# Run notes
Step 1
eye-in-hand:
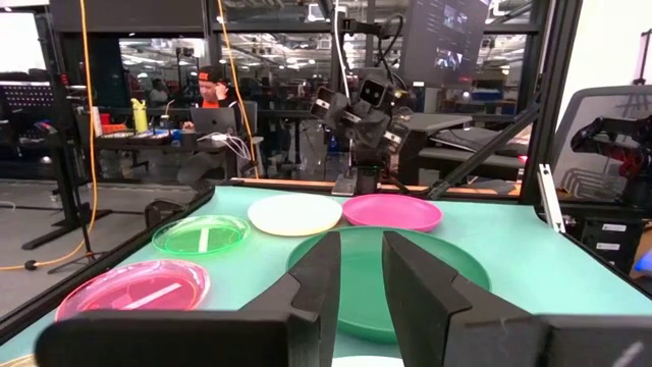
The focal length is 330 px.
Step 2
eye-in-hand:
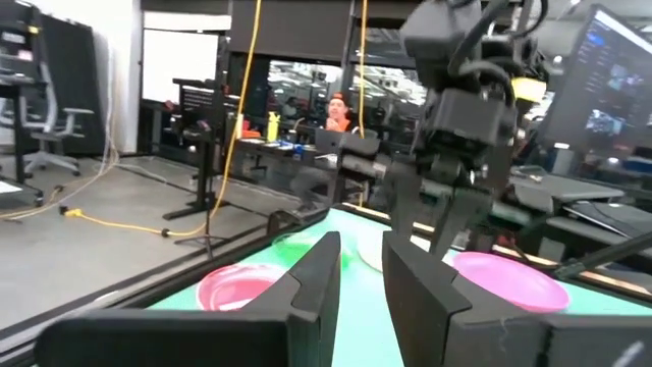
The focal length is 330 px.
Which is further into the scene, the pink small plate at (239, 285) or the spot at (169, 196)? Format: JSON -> {"value": "spot at (169, 196)"}
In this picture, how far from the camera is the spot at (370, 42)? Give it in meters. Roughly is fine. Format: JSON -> {"value_m": 3.5}
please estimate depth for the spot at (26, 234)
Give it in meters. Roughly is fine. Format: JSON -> {"value_m": 2.2}
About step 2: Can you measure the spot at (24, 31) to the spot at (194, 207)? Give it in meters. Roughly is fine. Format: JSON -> {"value_m": 1.8}
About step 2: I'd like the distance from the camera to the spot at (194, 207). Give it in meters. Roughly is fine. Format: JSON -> {"value_m": 3.1}
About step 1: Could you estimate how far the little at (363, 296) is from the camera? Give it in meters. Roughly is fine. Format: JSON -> {"value_m": 0.4}
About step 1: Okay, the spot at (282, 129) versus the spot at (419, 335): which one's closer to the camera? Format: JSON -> {"value": "spot at (419, 335)"}
